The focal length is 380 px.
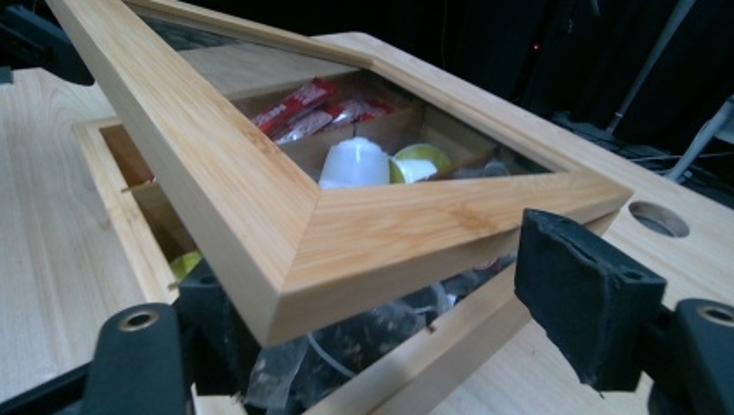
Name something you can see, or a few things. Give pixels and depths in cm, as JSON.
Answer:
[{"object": "white cup", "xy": [354, 165], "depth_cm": 22.6}]

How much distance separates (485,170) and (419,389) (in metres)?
0.135

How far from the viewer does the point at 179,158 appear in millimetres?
79

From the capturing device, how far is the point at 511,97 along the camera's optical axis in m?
1.608

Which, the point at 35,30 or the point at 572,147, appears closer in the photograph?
the point at 35,30

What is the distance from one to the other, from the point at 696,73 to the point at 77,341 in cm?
225.4

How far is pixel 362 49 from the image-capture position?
598mm

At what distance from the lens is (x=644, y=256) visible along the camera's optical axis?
0.298 metres

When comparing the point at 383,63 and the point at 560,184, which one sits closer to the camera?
the point at 560,184

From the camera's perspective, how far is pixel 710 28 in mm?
1536

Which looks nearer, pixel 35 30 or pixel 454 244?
pixel 454 244

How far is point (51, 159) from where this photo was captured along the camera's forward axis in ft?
1.005

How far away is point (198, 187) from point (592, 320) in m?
0.079

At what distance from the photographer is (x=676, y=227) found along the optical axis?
1.126 ft

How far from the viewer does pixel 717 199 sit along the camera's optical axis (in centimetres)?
157.9

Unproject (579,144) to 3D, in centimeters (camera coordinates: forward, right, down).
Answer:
(43.5, 24.9, -7.5)

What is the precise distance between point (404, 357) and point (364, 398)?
2.0cm

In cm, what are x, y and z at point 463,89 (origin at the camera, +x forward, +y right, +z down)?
(51.6, 13.4, -16.5)
